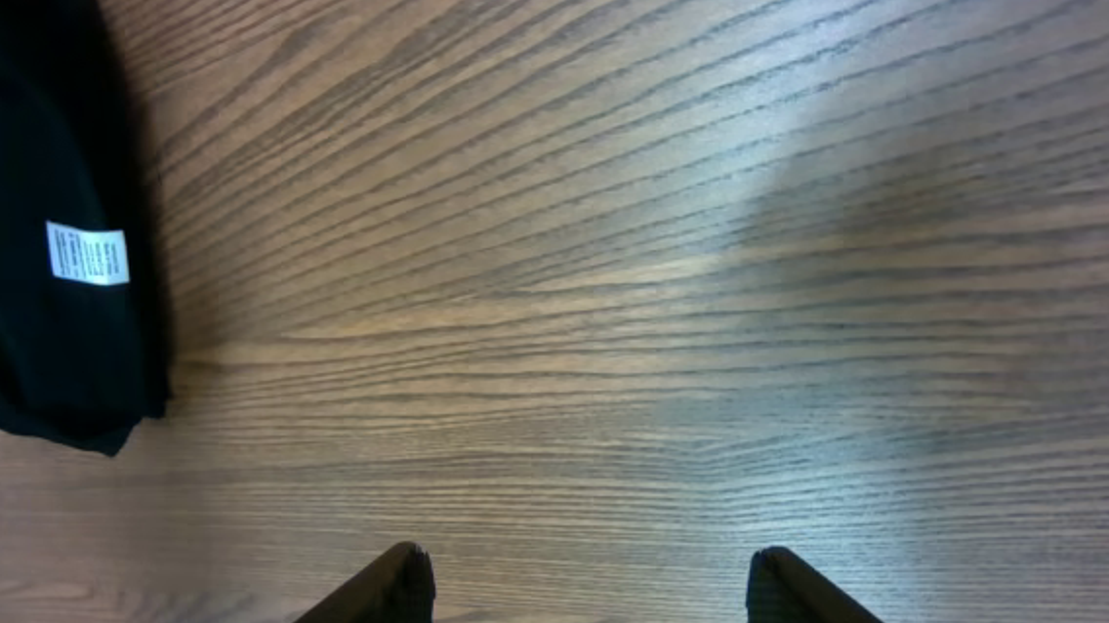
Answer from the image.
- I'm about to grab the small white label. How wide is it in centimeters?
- 3.5 cm
